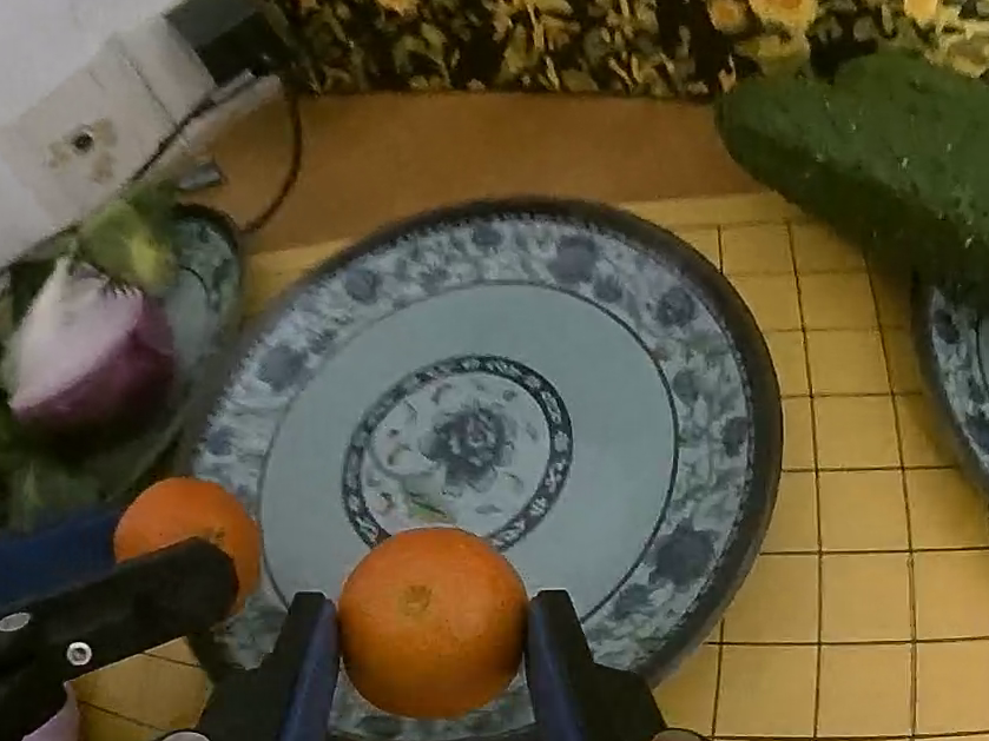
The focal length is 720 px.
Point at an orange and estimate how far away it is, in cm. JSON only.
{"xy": [430, 610], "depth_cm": 11.3}
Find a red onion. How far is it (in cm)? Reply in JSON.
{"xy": [90, 355], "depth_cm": 22.0}
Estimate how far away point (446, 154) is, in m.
0.304
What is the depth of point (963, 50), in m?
0.173
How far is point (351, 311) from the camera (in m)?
0.246
